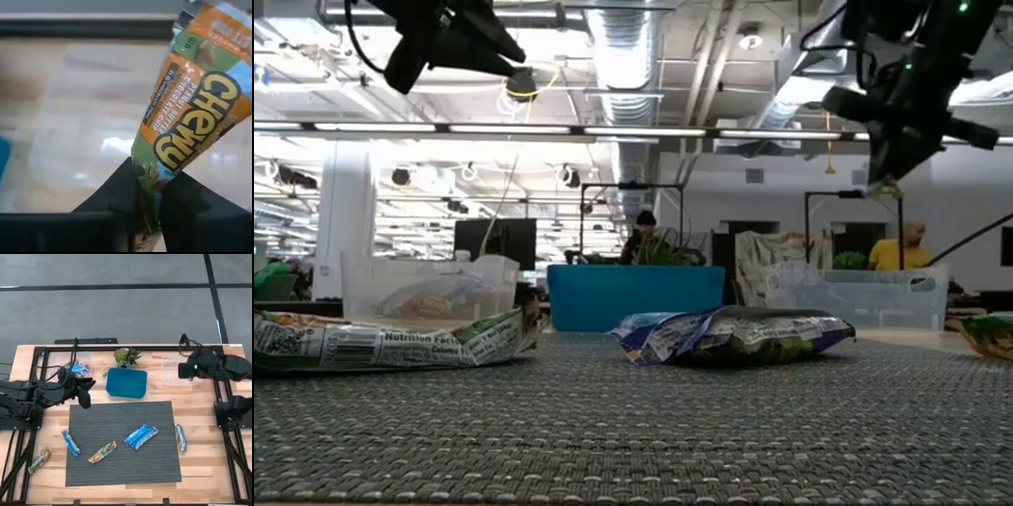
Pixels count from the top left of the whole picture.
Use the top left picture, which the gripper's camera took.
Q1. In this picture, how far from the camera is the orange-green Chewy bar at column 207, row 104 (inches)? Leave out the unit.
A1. 3

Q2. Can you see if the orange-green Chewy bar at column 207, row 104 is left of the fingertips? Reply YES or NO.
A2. NO

